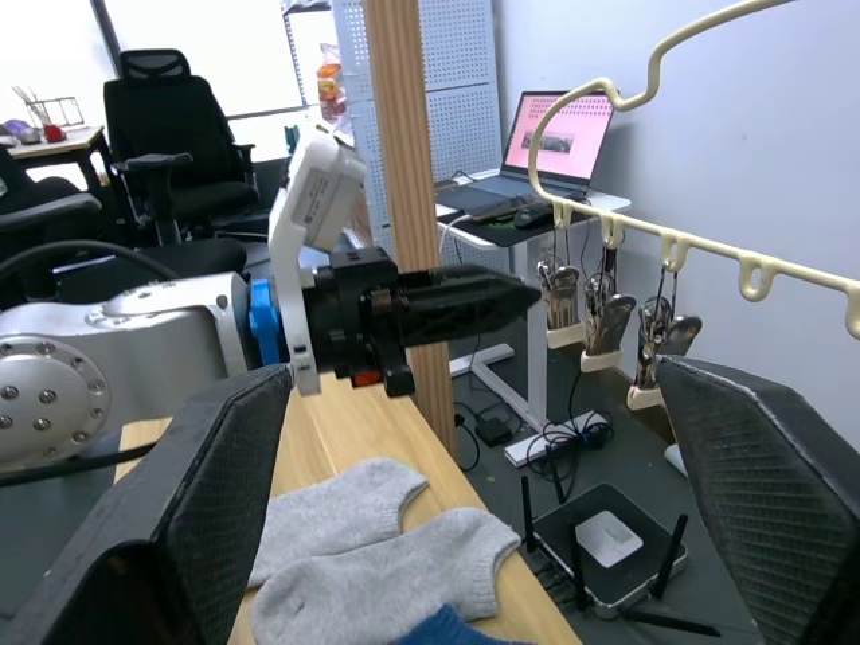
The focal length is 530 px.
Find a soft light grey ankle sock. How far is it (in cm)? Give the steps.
Position in the image: (363, 597)
Endpoints: (251, 620), (509, 552)
Size in pixels = sqrt((509 - 251)^2 + (620 - 552)^2) = 267 px
Real size: about 19.1 cm
Depth = focal length * real size / size in pixels = 530 * 19.1 / 267 = 37.9 cm
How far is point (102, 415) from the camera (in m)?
0.222
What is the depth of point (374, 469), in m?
0.481
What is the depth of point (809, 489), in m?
0.064
